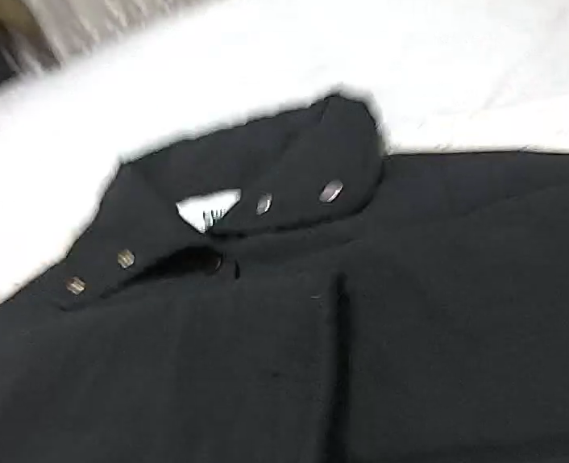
Quick one: the surface at 456,208 or the surface at 305,174, which is farther out from the camera?
=> the surface at 305,174
What's the depth to the surface at 443,129?
=> 374 millimetres
Could you figure out which of the surface at 287,194 and the surface at 520,440 is farther away?
=> the surface at 287,194
From the camera, how far is the surface at 347,182?
=> 318 millimetres
distance from camera to the surface at 230,217?
=> 332 millimetres
Distance of the surface at 230,217 relative to the surface at 456,208?
=> 146 millimetres
